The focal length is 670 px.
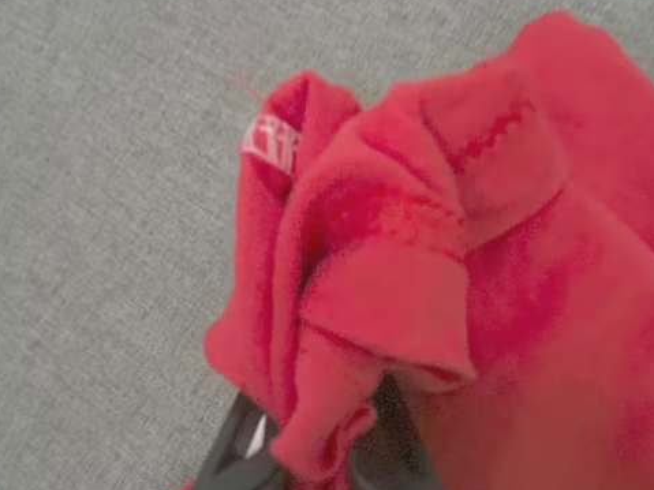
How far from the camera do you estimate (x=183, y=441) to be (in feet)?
0.539

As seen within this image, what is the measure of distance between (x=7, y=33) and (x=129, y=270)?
0.333ft

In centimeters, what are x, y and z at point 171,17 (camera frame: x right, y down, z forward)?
(-4.6, -6.7, 20.5)

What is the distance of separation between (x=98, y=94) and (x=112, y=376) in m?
0.085

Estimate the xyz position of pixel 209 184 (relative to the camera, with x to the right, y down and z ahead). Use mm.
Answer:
(-32, -16, 183)

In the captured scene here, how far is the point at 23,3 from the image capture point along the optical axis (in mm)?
227

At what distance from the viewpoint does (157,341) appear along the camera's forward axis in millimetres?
174

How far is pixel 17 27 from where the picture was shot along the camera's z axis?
225mm

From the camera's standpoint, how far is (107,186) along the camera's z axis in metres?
0.193

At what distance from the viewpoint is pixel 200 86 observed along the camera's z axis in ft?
0.635

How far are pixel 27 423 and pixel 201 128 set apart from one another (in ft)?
0.312

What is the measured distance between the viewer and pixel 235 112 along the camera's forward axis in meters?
0.187

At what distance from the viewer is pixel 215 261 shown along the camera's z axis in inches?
6.89

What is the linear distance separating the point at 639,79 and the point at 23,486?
181mm

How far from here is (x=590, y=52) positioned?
0.475 ft

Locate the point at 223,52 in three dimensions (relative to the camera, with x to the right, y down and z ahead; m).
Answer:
(-0.029, -0.054, 0.195)
